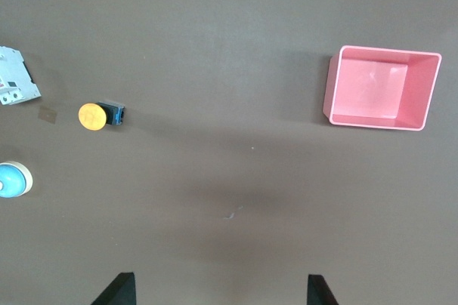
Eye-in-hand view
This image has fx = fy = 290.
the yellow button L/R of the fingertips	Left
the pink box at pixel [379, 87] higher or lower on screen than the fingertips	Higher
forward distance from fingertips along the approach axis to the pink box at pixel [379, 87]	34.0 cm
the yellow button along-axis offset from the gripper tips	27.3 cm
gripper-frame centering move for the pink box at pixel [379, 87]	Right 23.9 cm, up 16.8 cm
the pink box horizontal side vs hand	Right
